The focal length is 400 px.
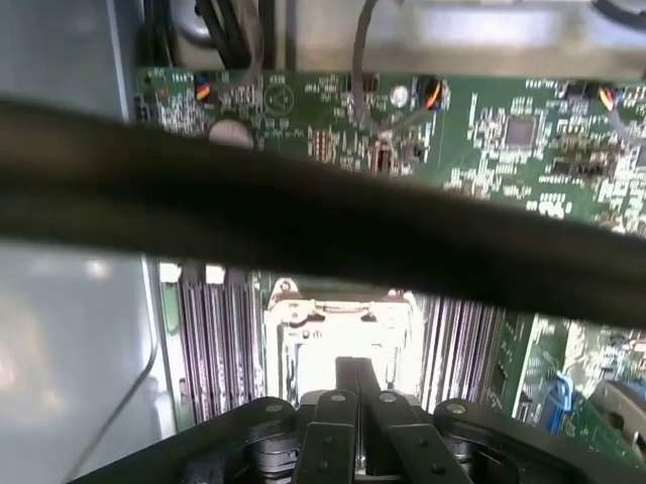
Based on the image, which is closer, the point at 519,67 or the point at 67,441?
the point at 67,441

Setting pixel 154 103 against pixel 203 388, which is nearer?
pixel 154 103

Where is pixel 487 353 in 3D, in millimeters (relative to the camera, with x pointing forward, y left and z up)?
(198, -81, -53)

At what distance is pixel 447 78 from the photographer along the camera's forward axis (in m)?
0.162

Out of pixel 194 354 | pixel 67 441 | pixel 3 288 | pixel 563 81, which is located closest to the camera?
pixel 3 288

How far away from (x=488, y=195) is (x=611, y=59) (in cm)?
7.6

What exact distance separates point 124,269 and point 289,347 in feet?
0.279

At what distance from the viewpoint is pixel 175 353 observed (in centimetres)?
20.4

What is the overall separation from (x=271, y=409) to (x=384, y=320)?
94 mm

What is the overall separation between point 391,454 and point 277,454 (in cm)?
3.2

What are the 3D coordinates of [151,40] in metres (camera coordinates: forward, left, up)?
(0.168, 0.073, 0.088)

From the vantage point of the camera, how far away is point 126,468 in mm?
82

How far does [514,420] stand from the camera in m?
0.102

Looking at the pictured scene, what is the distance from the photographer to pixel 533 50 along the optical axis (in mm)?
169

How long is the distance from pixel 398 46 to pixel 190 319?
15.8 centimetres

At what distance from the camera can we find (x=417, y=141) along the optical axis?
0.169 meters

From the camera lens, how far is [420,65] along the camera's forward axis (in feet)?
0.564

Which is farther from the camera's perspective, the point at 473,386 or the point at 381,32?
the point at 473,386

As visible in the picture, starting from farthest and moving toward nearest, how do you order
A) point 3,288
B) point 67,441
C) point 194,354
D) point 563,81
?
point 194,354
point 563,81
point 67,441
point 3,288

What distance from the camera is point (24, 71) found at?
10.7 centimetres

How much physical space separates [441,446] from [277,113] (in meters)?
0.136

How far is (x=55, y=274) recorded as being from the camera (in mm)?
124

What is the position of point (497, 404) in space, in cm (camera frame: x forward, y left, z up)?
(19.2, -8.4, -7.7)
